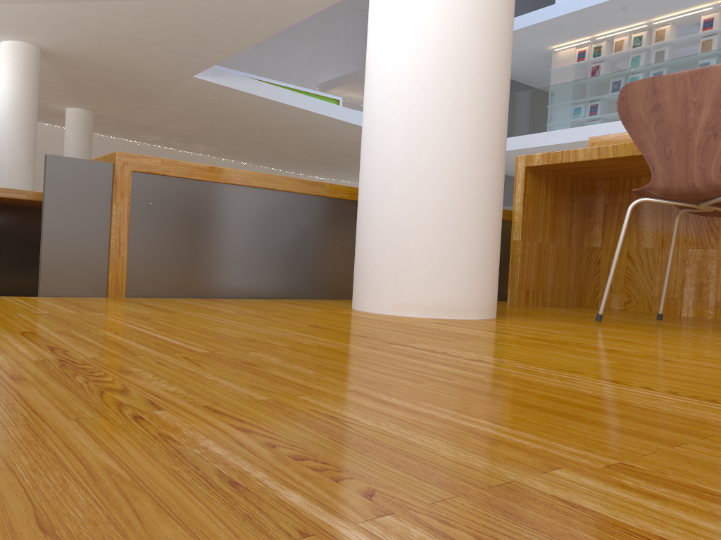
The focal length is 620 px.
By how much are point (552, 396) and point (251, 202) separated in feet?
4.86

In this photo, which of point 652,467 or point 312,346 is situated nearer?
point 652,467

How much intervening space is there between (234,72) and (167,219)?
7620mm

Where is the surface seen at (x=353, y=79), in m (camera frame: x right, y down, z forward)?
(-0.15, -4.24, 13.91)

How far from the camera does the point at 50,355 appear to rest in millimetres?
782

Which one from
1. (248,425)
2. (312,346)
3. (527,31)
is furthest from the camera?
(527,31)

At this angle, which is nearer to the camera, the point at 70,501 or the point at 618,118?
the point at 70,501

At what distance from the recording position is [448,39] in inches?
64.9

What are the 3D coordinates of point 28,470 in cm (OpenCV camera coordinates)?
(-20, 12, 38)

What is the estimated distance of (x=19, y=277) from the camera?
12.6 ft

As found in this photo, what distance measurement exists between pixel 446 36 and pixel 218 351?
3.73 feet

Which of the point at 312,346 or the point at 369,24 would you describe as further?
the point at 369,24

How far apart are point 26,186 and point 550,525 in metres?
8.23

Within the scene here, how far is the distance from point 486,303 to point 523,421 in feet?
3.84

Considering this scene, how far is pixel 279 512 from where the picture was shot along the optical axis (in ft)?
1.12

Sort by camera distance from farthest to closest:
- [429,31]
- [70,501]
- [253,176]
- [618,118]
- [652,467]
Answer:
[618,118]
[253,176]
[429,31]
[652,467]
[70,501]

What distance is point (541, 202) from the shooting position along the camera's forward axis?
255 centimetres

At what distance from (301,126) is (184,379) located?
10.2m

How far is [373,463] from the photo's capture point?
0.43m

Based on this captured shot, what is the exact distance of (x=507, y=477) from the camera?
0.42m

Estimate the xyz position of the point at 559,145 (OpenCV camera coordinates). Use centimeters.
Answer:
(311, -195, 976)

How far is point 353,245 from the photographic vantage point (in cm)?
228

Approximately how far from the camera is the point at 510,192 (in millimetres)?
13256
